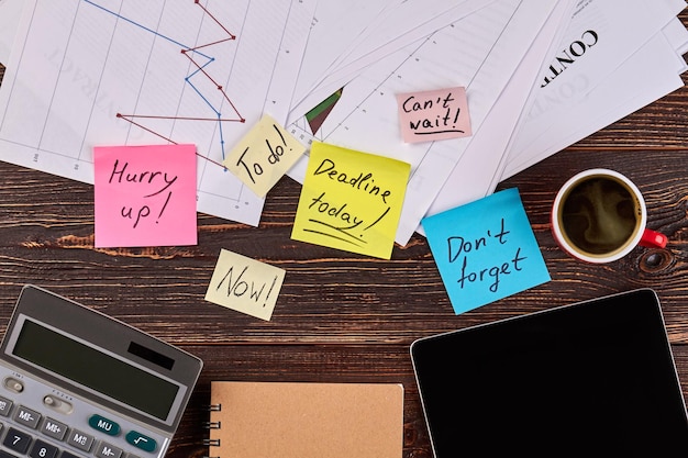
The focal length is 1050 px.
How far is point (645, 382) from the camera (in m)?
0.783
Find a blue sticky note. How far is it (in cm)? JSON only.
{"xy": [486, 250], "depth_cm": 79.5}
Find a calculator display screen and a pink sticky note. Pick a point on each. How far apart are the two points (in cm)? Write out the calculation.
Calculator display screen: at (96, 370), depth ≈ 74.3 cm
Pink sticky note: at (145, 196), depth ≈ 78.6 cm
Gap in the image plane ≈ 12.8 cm
Depth gap = 78.6 - 74.3 = 4.3 cm
Distance = √(gap in the image plane² + depth gap²) = √(12.8² + 4.3²) = 13.5 cm
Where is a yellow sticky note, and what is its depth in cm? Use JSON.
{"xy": [351, 200], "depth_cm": 79.2}
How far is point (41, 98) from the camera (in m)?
0.781
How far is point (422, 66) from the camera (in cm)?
79.2
